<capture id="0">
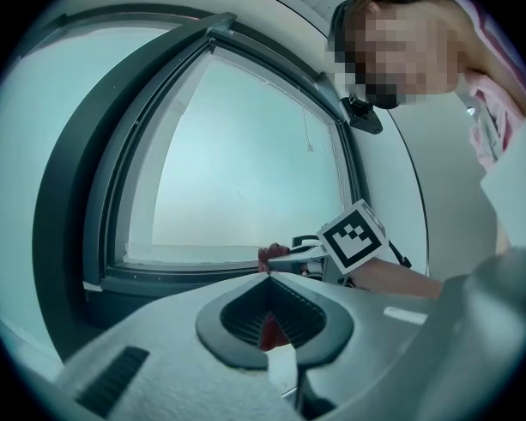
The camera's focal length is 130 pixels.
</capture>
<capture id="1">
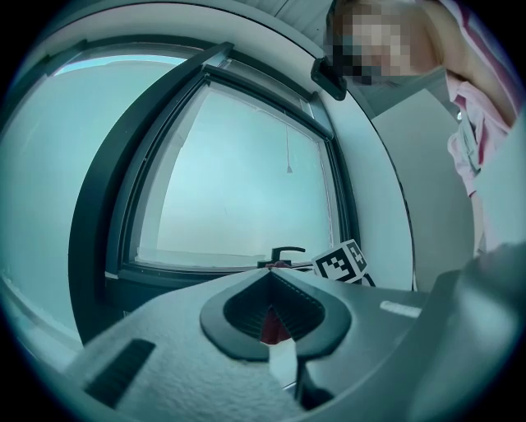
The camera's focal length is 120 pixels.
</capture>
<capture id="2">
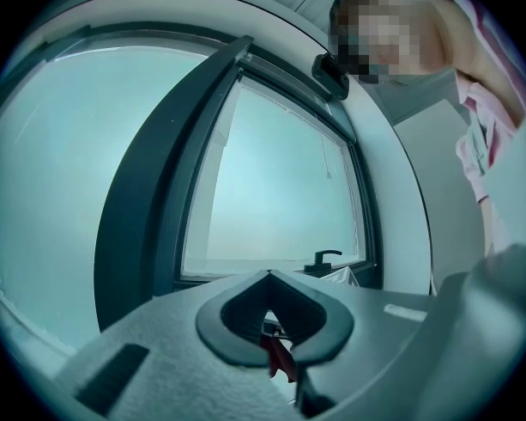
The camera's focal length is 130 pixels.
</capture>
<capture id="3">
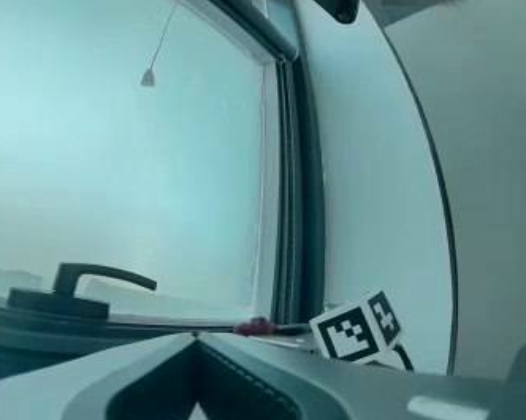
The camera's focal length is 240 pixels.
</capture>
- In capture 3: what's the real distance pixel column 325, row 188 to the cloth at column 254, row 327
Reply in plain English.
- Around 0.387 meters, point to point.
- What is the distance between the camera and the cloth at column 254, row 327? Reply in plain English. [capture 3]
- Depth: 0.336 meters.
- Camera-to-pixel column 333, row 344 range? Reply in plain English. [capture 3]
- Roughly 0.243 meters.
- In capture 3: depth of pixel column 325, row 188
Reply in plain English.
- It's 0.607 meters away.
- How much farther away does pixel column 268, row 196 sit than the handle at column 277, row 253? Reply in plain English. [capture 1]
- by 0.077 meters
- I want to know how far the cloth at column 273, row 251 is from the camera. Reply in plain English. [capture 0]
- The depth is 0.239 meters.
